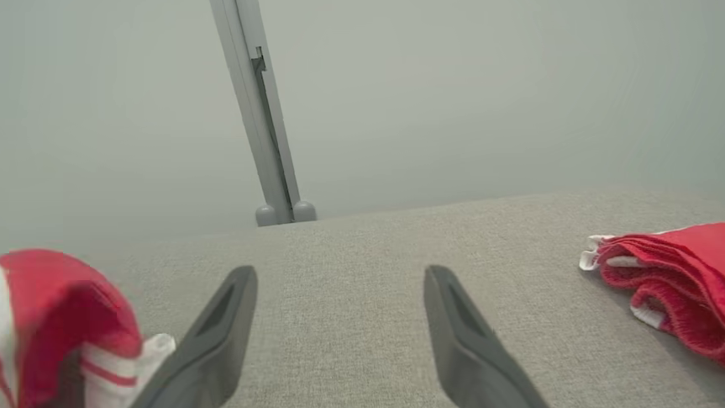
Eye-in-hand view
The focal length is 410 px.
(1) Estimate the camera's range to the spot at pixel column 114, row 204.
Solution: Estimated at 746 mm.
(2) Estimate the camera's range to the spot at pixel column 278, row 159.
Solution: Estimated at 740 mm.
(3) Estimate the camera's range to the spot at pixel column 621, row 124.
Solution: Estimated at 706 mm.
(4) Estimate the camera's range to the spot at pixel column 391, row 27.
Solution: Estimated at 629 mm.
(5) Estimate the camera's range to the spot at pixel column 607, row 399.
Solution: Estimated at 207 mm.
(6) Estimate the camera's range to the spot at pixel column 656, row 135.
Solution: Estimated at 716 mm.
